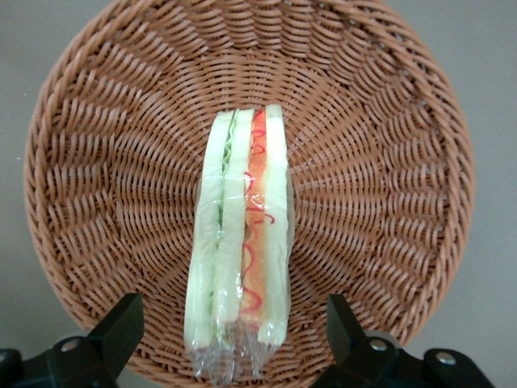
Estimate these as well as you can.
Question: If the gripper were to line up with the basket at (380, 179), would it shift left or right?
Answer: Right, that's it.

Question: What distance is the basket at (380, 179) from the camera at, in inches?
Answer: Maybe 9.4 inches.

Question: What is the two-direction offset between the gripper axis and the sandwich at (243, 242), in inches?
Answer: 0.1 inches to the right and 1.2 inches up.

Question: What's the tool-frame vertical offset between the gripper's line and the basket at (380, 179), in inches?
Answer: Should be 2.1 inches up.

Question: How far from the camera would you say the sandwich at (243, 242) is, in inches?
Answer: The depth is 6.2 inches.

